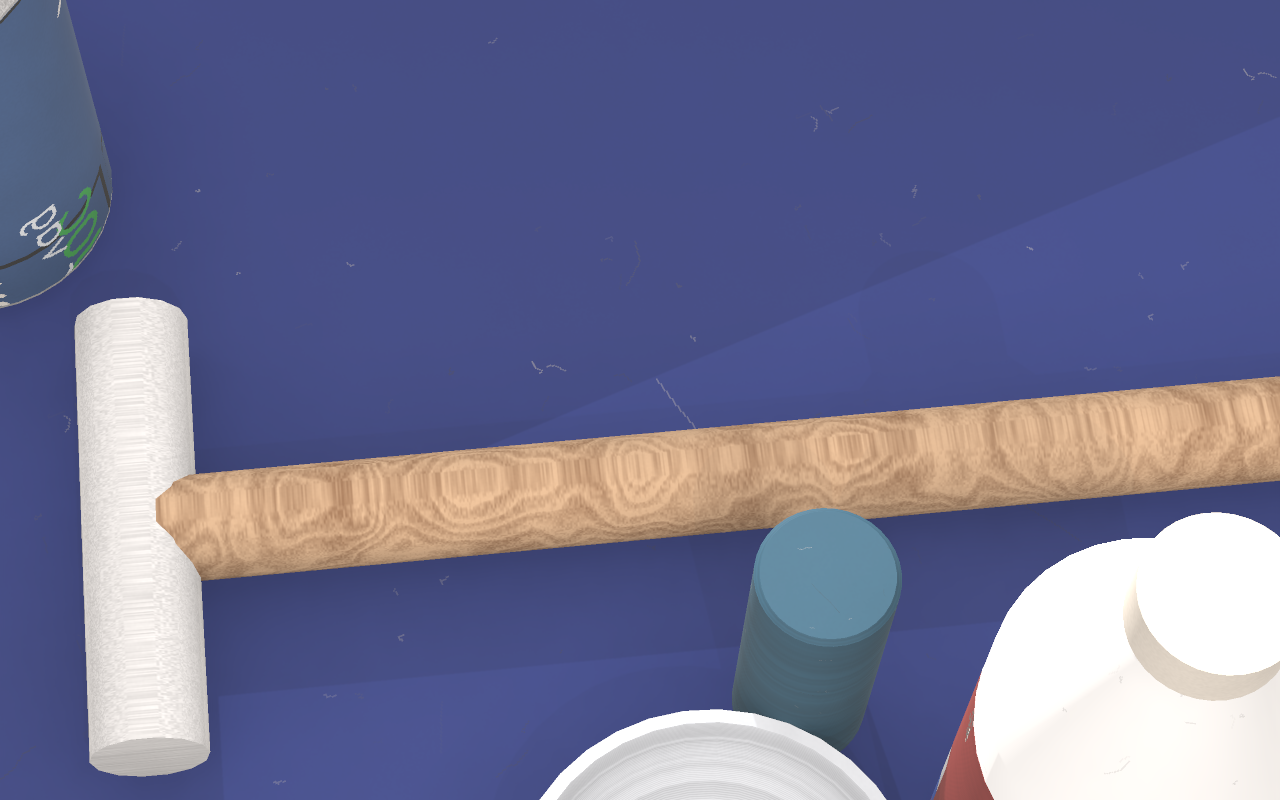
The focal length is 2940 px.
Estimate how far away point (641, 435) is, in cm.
69.3
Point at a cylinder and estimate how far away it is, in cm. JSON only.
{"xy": [817, 623], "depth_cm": 60.9}
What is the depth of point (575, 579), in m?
0.698
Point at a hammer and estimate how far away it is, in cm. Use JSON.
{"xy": [541, 498], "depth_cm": 68.0}
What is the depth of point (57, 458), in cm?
70.7
